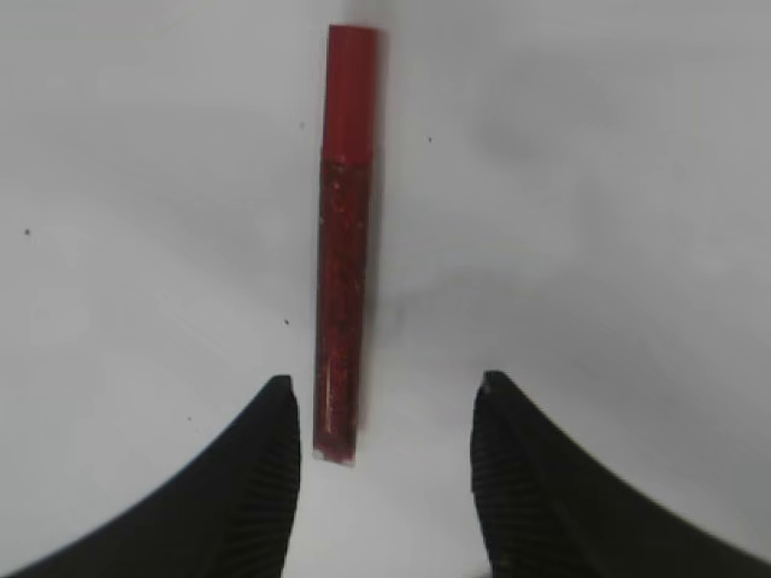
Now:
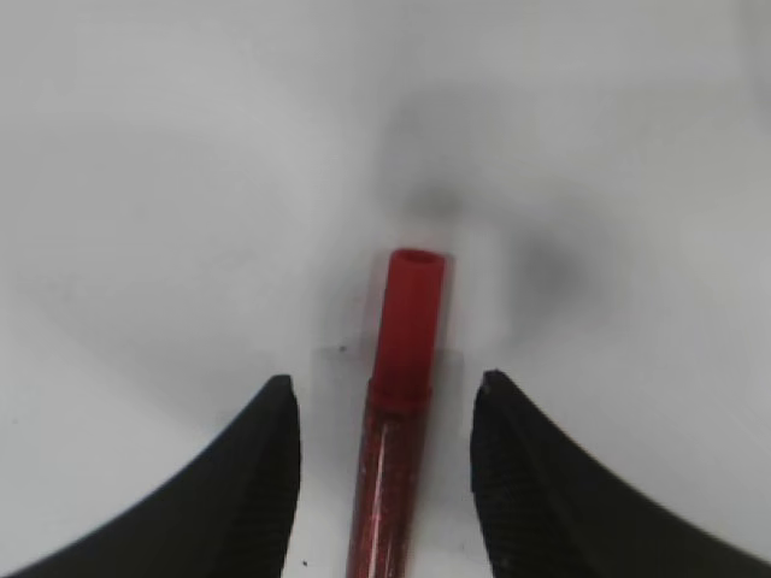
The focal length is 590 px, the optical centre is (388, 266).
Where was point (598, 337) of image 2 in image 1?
[507, 108]
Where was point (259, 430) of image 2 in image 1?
on the gripper
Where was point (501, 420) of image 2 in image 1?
on the gripper
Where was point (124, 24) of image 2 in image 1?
out of view
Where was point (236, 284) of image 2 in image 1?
[209, 73]
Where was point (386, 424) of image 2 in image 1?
[328, 176]
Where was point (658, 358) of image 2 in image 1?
[559, 124]
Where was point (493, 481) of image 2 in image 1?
on the gripper
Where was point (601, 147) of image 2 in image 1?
out of view
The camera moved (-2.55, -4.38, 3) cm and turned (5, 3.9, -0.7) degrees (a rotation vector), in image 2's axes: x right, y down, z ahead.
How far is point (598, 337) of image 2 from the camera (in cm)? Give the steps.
Match in image 1: (507, 108)
Lens distortion: small
Corrected for the turn = (507, 108) rotated by (-5, -3.9, 0.7) degrees = (465, 165)
Disparity in y = 165 - 337 = -172 px
Pixels from centre = 165 - 266 = -101 px
Depth = (focal length · move down - pixels from centre · move ahead) / disparity = (590 · (-4.38) - (-101) · 3) / (-172) = (-2584.2 - (-303)) / (-172) = -2281.2 / (-172) = 13.3 cm
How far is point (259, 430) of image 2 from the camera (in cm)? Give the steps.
Match in image 1: it moves with the camera, so can't triangulate
Depth ≈ 9.4 cm
